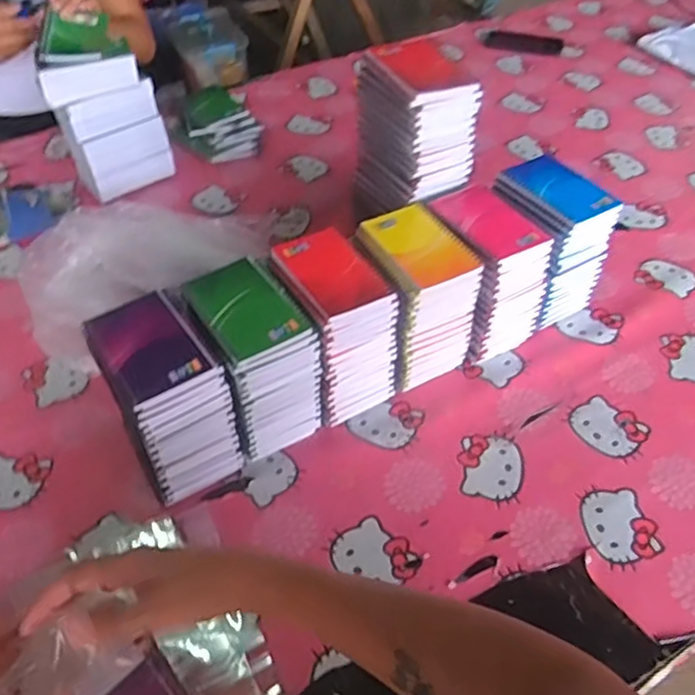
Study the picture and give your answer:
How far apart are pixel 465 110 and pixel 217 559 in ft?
1.90

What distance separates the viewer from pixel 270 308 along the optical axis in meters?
0.66

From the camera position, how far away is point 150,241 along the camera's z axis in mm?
839

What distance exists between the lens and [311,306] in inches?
26.23

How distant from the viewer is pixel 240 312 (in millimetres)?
646

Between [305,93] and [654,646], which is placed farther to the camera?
[305,93]

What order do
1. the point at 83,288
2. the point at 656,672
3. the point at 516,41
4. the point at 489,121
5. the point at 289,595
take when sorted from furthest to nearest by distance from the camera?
the point at 516,41 → the point at 489,121 → the point at 83,288 → the point at 656,672 → the point at 289,595

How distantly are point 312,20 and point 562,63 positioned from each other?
5.049 ft

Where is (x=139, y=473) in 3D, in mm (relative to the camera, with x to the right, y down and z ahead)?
(-228, 138, 713)

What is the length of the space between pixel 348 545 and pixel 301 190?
653 millimetres

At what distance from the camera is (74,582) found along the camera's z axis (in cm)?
43.9

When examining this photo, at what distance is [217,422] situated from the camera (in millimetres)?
660

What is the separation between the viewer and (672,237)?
3.358 ft

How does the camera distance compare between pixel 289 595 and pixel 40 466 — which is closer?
pixel 289 595

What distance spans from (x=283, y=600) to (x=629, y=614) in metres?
0.37

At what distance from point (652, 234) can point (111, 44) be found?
872 millimetres

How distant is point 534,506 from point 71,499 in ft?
1.63

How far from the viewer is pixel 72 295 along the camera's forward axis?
81.5 cm

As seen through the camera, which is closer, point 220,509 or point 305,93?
point 220,509

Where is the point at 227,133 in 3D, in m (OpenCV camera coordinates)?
(-0.211, -0.376, 1.144)

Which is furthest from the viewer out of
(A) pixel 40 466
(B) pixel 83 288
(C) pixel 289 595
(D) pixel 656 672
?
(B) pixel 83 288

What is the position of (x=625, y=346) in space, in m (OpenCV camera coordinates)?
(0.366, -0.002, 0.858)

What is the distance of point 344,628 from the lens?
1.413 ft
